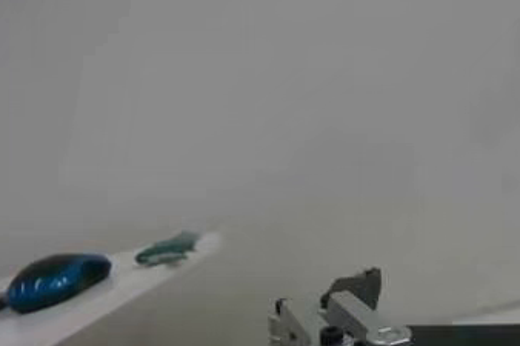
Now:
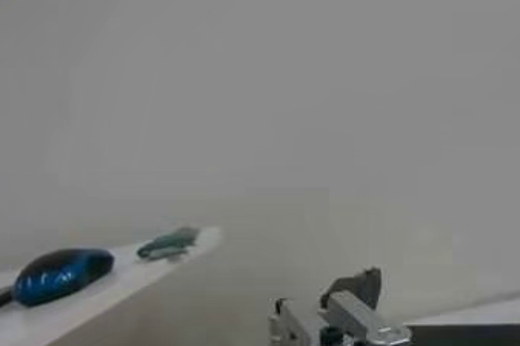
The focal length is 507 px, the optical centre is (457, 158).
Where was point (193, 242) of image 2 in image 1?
[192, 247]
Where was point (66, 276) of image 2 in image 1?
[61, 281]
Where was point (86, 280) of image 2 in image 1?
[83, 286]
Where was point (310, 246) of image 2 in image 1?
[312, 251]
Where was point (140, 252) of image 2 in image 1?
[138, 258]
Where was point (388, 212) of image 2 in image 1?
[392, 217]
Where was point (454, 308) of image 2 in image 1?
[459, 314]
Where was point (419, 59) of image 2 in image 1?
[424, 60]
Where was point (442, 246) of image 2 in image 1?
[447, 251]
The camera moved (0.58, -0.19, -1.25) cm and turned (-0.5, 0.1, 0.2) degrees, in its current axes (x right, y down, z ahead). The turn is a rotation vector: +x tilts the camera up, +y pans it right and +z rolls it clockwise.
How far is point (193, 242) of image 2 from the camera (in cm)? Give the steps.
In image 1: (192, 247)
Lens distortion: small
With the camera's turn undone = (192, 247) rotated by (0.5, -0.1, -0.2) degrees = (192, 243)
Parallax in x = 192 - 193 = -1 px, too small to triangulate
Depth by eye: about 55.3 cm
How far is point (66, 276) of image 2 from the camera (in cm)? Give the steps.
In image 1: (61, 281)
Lens distortion: too large to triangulate
Depth by eye: about 44.0 cm
